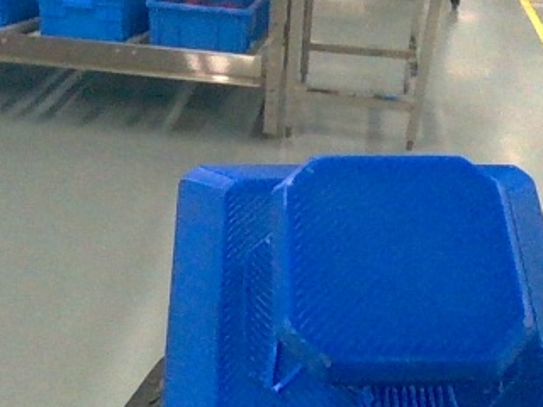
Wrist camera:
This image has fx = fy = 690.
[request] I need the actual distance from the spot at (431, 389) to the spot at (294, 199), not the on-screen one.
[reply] 2.4 cm
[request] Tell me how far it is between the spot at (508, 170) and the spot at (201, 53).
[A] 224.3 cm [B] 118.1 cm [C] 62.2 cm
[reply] [A] 224.3 cm
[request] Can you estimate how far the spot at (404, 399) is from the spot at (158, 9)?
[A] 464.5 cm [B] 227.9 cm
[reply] [B] 227.9 cm
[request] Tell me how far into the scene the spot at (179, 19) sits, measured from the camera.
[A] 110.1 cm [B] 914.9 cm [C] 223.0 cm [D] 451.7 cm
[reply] [C] 223.0 cm
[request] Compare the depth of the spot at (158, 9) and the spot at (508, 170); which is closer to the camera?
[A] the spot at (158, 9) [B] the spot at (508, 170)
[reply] [B] the spot at (508, 170)
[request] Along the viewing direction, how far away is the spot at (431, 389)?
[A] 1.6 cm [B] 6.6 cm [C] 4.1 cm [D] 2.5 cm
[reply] [B] 6.6 cm
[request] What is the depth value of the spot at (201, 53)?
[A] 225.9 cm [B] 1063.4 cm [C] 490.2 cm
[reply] [A] 225.9 cm
